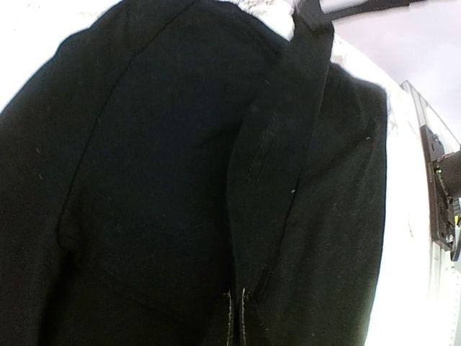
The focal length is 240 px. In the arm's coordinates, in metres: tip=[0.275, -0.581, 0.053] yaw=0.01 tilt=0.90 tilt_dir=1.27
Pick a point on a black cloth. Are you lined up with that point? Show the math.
Black cloth: at (158, 158)
Where the gripper would land if it went straight down: (218, 299)
Gap right in the image ≈ -0.037 m
Gap up in the image ≈ 0.075 m
Image right, in the arm's axes = (cos(yaw), sin(yaw)) = (cos(0.01), sin(0.01)) = (1.000, 0.010)
Image up, in the arm's axes = (-sin(yaw), cos(yaw)) = (-0.010, 1.000)
Move = gap right × image right + gap up × image up = -0.037 × (1.000, 0.010) + 0.075 × (-0.010, 1.000) = (-0.038, 0.075) m
Target = tip + move = (0.275, -0.581) + (-0.038, 0.075) = (0.237, -0.506) m
Distance to move = √((-0.038)² + 0.075²) = 0.084 m
Lined up (within 0.02 m)? 0.084 ≥ 0.02, so no
